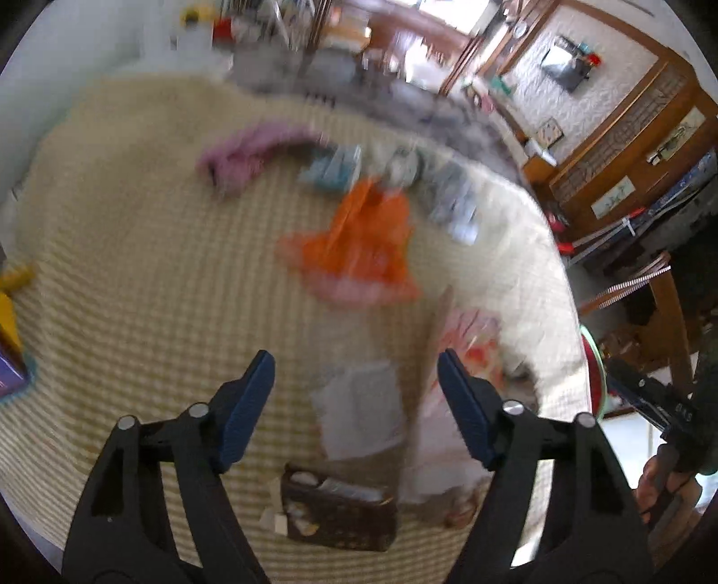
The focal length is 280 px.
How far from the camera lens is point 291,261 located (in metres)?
0.22

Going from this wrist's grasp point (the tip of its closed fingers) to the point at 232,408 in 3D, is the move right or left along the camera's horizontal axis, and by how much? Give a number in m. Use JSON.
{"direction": "left", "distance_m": 0.037}

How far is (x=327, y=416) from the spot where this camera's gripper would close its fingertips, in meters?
0.08

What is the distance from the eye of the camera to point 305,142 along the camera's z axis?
243mm

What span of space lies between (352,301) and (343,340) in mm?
34

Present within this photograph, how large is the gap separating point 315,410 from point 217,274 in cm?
12.7

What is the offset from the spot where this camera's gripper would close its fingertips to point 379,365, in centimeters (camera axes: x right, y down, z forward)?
(1.8, 3.1, 8.1)

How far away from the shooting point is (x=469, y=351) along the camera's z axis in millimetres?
188

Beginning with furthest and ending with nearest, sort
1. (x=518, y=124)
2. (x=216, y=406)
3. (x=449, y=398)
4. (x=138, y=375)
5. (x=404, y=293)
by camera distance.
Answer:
(x=518, y=124), (x=404, y=293), (x=138, y=375), (x=449, y=398), (x=216, y=406)

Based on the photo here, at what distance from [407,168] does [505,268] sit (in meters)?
0.18

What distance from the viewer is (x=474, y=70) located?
10.326 ft

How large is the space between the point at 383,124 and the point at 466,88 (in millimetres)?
3868

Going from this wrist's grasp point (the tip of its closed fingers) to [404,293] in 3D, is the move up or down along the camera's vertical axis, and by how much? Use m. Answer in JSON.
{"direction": "up", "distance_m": 0.024}

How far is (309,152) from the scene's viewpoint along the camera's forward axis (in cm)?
24.9

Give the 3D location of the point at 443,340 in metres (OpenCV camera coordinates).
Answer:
(0.064, 0.044, 0.197)

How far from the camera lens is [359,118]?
361 millimetres

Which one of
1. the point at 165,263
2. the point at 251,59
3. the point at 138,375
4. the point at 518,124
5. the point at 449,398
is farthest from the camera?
the point at 518,124

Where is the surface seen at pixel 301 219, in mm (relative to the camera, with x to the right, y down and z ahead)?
(-51, -57, 245)

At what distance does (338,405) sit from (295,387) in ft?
0.11

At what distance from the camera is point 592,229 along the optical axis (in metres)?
1.67

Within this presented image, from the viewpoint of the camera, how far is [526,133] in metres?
2.08

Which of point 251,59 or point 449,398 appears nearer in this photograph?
point 449,398

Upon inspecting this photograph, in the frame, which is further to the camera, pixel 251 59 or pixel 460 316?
pixel 251 59

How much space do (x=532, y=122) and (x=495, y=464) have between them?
3.52 metres

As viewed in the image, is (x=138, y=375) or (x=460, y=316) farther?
(x=460, y=316)

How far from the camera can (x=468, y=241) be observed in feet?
0.98

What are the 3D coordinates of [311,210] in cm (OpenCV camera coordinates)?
(-4.4, -6.7, 25.4)
